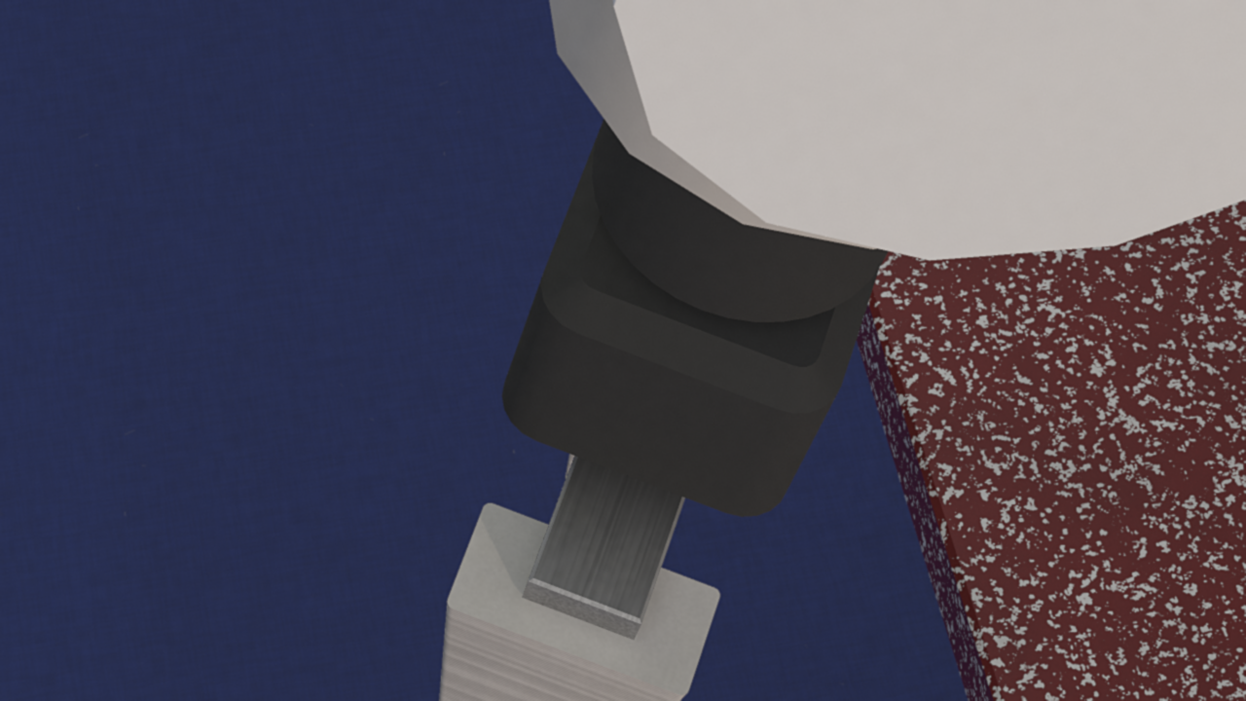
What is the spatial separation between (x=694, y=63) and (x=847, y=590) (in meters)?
1.461

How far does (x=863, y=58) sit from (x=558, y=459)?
1.493 meters

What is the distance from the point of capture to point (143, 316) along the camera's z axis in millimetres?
1890

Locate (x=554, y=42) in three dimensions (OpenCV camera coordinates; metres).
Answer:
(-0.040, -0.182, 2.014)

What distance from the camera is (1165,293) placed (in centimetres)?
99.2

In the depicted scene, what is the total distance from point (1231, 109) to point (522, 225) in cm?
157.3

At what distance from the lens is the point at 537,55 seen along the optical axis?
2008 millimetres

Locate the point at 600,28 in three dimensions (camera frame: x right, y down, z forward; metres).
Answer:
(-0.003, -0.039, 0.409)

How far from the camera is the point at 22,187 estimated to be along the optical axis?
6.369ft

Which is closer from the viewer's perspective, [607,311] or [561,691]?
[607,311]

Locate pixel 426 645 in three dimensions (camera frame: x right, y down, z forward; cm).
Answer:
(-10.2, 15.3, 177.2)

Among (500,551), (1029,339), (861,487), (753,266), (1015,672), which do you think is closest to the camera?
(753,266)

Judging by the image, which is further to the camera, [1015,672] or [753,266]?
[1015,672]

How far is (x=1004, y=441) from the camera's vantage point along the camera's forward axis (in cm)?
96.0

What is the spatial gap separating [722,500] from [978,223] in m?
0.114

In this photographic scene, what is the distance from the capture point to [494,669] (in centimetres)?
49.3

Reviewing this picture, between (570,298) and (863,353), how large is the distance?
553 millimetres

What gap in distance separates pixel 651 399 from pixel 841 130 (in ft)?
0.368

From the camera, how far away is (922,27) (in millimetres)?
349

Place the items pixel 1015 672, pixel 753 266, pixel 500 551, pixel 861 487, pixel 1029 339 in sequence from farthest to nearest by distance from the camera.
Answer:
1. pixel 861 487
2. pixel 1029 339
3. pixel 1015 672
4. pixel 500 551
5. pixel 753 266

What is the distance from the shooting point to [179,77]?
1.992 m

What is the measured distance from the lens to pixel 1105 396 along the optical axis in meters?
0.970
